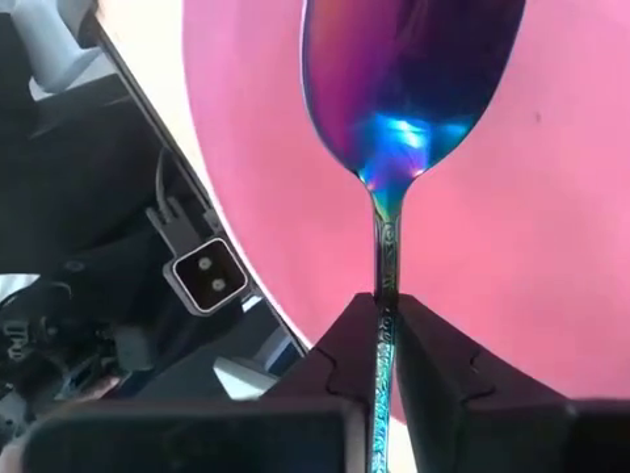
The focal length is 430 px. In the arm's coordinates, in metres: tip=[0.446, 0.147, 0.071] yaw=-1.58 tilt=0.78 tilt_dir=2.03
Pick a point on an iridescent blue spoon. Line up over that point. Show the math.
Iridescent blue spoon: at (403, 58)
Going straight down, the gripper lands at: (496, 209)
Offset right in the picture ≈ -0.010 m
Offset up in the picture ≈ 0.057 m
Picture right, in the arm's axes = (cos(yaw), sin(yaw)) = (cos(-1.58), sin(-1.58)) = (-0.009, -1.000)
Picture up, in the arm's axes = (-sin(yaw), cos(yaw)) = (1.000, -0.009)
Move = offset right * picture right + offset up * picture up = -0.010 * (-0.009, -1.000) + 0.057 * (1.000, -0.009) = (0.057, 0.009) m
Goal = tip + move = (0.446, 0.147) + (0.057, 0.009) = (0.503, 0.156) m
Length of the move = sqrt(0.057^2 + 0.009^2) = 0.058 m
Already lined up (within 0.02 m)? 0.058 >= 0.02, so no
